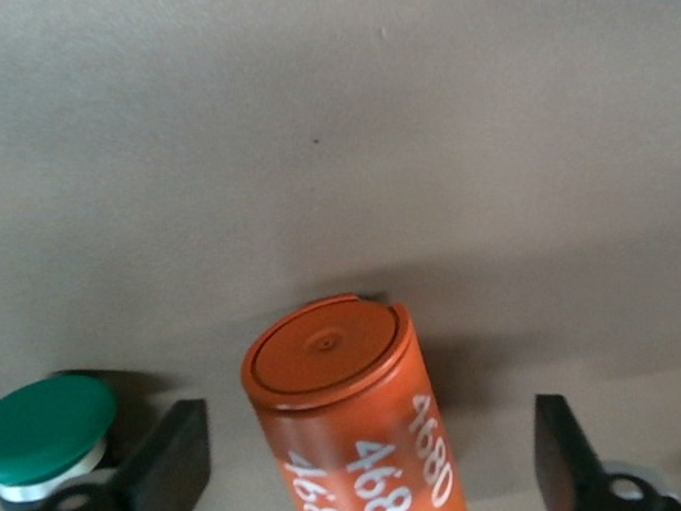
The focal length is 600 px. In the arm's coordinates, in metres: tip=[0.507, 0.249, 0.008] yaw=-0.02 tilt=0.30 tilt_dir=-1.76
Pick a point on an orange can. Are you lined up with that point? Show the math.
Orange can: at (361, 444)
Going straight down, the gripper lands at: (373, 414)
Gap right in the picture ≈ -0.001 m
Gap up in the picture ≈ 0.009 m (as if seen from straight overhead; perspective puts the point's pixel below the landing spot)
Picture right, in the arm's axes = (cos(yaw), sin(yaw)) = (cos(-0.02), sin(-0.02)) = (1.000, -0.020)
Picture up, in the arm's axes = (-sin(yaw), cos(yaw)) = (0.020, 1.000)
Move = gap right × picture right + gap up × picture up = -0.001 × (1.000, -0.020) + 0.009 × (0.020, 1.000) = (-0.001, 0.009) m
Target = tip + move = (0.507, 0.249) + (-0.001, 0.009) = (0.506, 0.258) m
Distance to move = √((-0.001)² + 0.009²) = 0.009 m
Lined up (within 0.02 m)? 0.009 < 0.02, so yes
